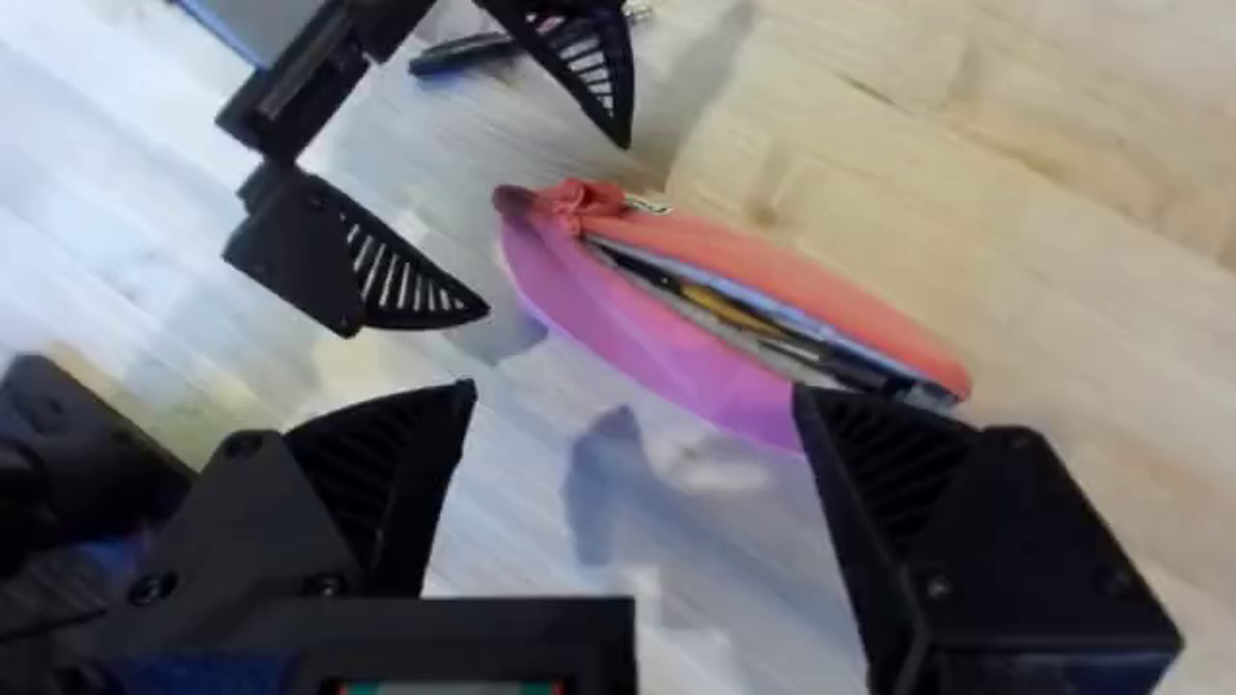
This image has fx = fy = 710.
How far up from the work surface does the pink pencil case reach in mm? 97
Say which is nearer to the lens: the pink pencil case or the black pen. pink pencil case
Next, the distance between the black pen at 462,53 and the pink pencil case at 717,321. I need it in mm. 231
